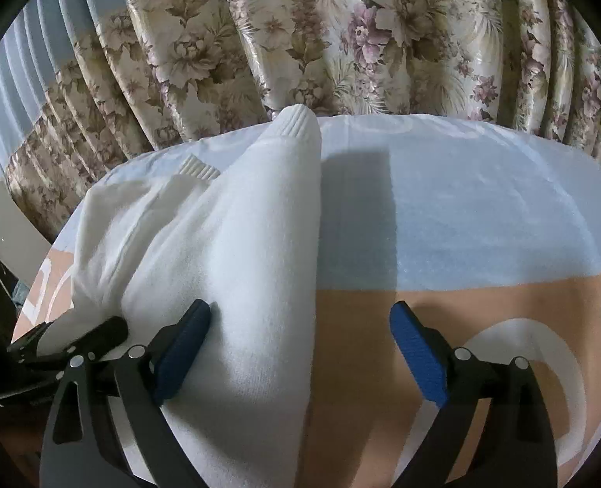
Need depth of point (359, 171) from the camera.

Point (359, 171) sits about 199 mm away.

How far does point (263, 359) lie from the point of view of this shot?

About 86 mm from the camera.

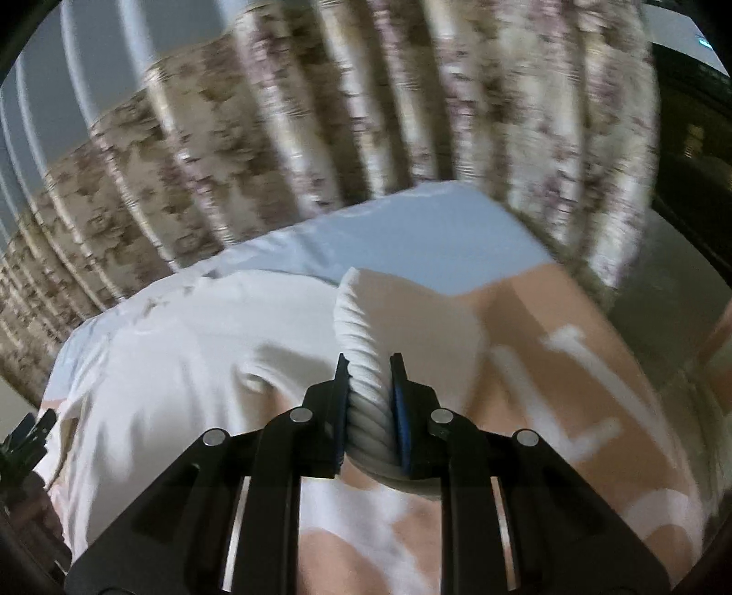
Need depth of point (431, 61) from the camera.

Point (431, 61) sits about 394 mm away.

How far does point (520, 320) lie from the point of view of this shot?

About 216 mm from the camera.

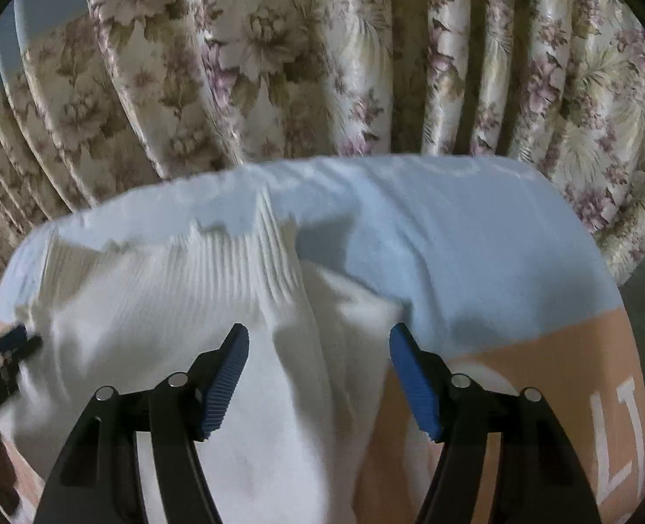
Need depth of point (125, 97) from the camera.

Point (125, 97) sits about 330 mm away.

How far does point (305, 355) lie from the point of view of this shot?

About 149 mm from the camera.

